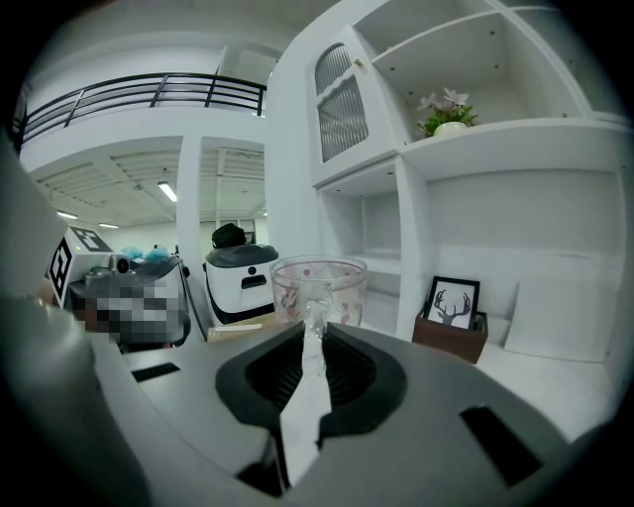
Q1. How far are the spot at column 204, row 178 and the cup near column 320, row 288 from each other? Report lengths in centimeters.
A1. about 361.4 centimeters

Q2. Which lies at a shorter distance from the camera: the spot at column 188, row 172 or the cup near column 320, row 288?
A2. the cup near column 320, row 288

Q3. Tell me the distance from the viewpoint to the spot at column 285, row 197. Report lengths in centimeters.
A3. about 125.0 centimeters

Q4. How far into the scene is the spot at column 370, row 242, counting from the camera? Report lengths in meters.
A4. about 0.627 meters

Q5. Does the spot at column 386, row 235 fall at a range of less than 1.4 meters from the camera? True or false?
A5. true

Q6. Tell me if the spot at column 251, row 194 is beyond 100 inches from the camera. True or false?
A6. true

